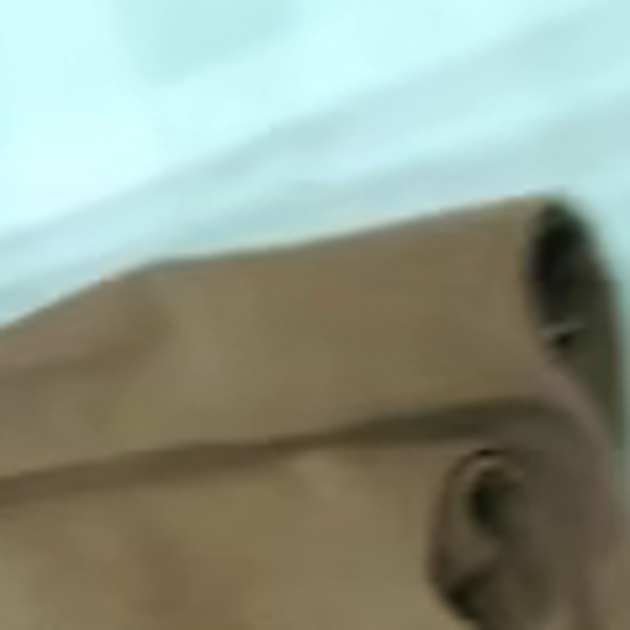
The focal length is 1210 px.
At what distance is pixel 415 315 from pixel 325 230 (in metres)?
0.026

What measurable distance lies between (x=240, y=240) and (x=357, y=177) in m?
0.031

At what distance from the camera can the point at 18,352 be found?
0.280 meters

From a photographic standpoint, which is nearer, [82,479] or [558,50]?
[558,50]

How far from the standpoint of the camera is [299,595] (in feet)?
0.844

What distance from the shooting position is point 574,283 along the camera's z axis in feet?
0.690

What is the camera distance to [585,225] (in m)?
0.207

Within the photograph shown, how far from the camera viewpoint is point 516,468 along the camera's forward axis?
0.734 feet

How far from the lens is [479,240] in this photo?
21.6cm

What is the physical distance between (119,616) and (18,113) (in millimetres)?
118

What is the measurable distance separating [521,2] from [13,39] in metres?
0.119

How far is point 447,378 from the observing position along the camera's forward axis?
22.3cm

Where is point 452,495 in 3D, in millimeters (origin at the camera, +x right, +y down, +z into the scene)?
(26, 34, 231)

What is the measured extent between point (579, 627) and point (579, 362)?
51 millimetres

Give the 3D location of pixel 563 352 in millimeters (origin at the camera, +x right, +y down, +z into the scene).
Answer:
(44, 7, 215)

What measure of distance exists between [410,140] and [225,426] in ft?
0.236

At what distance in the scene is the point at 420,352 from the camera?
22.5 centimetres

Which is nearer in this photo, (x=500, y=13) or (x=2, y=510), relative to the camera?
(x=500, y=13)

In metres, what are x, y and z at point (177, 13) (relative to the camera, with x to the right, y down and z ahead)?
(-0.027, -0.059, 0.243)

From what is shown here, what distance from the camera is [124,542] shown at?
0.279 m
